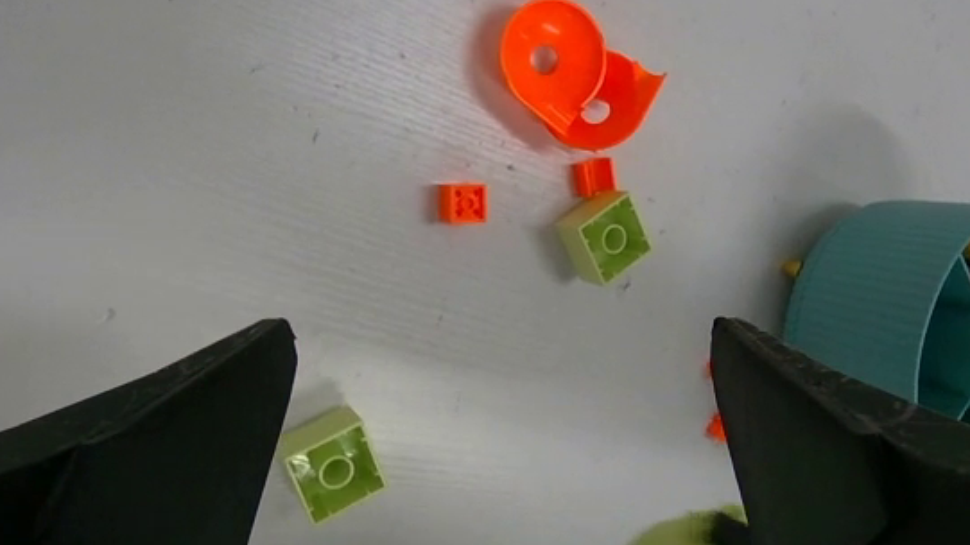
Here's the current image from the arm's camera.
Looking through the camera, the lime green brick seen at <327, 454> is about 26.4 centimetres away.
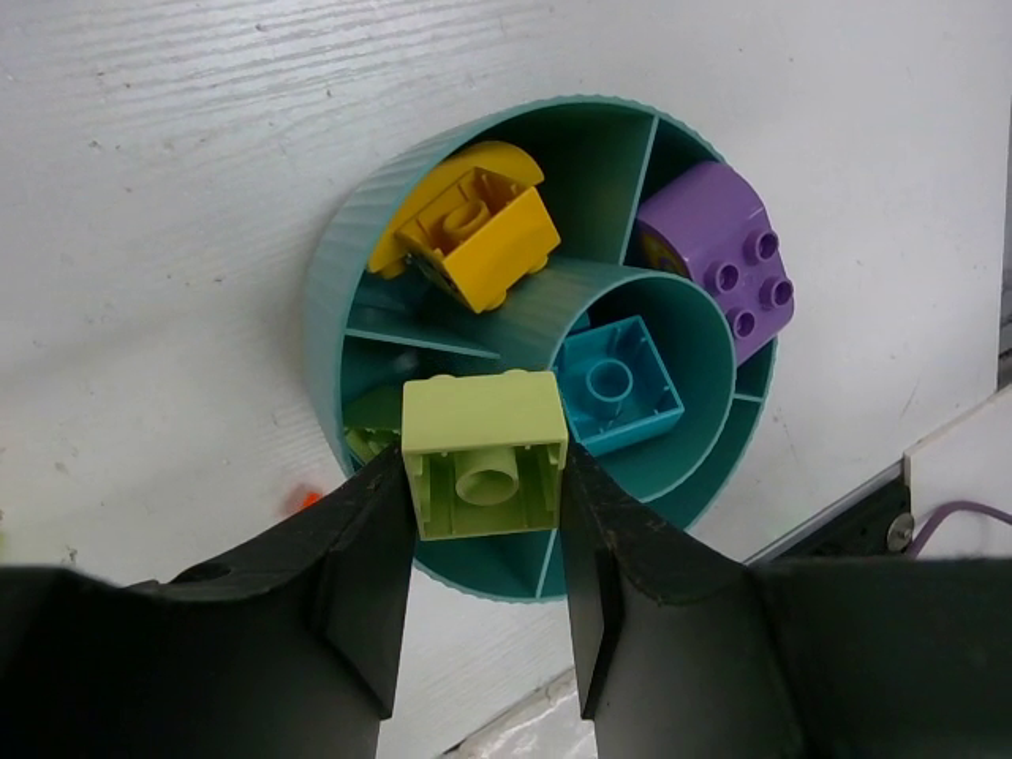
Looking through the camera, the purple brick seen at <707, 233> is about 16.9 centimetres away.
